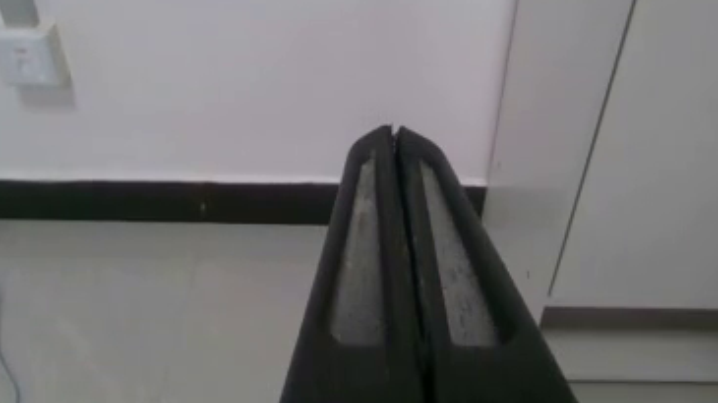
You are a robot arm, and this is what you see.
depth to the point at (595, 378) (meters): 0.715
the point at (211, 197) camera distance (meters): 0.811
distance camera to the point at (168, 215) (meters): 0.823
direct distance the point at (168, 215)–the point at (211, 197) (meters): 0.064
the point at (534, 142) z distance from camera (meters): 0.629
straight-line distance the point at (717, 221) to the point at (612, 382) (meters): 0.251
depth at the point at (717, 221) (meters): 0.561
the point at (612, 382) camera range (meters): 0.729
